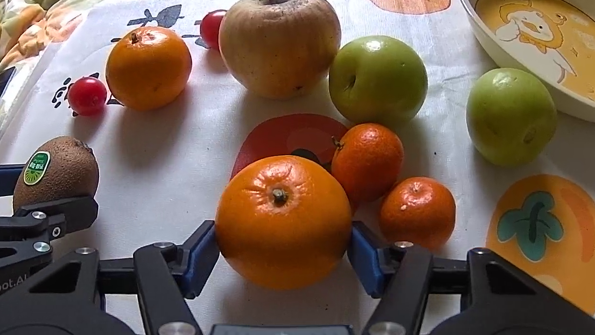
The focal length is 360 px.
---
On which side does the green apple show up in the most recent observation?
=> right
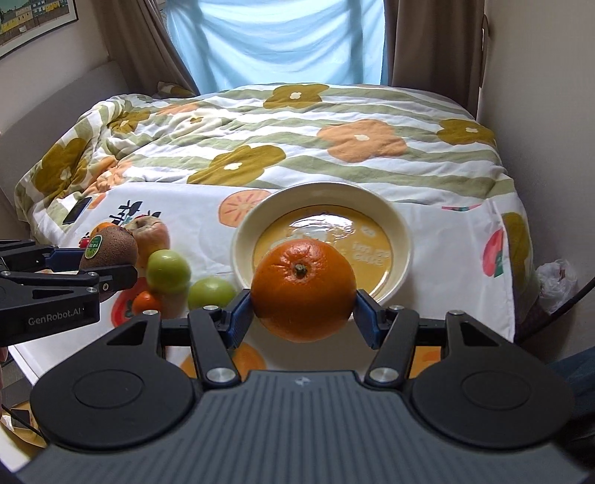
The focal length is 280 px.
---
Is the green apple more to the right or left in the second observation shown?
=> left
